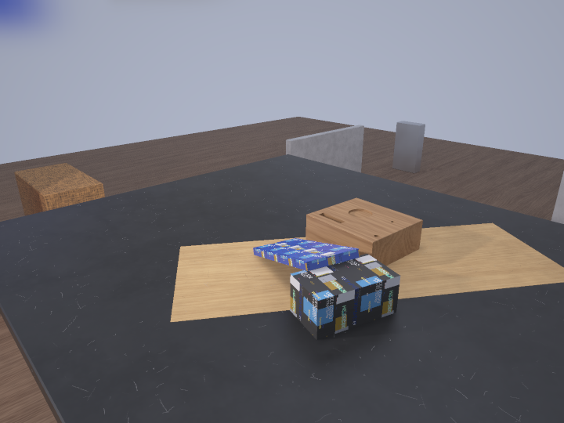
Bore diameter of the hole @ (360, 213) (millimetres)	44
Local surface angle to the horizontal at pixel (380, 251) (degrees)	90
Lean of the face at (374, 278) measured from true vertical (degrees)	89
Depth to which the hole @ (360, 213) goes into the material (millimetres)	5
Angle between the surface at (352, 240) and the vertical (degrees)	0
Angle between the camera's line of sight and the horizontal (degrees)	22
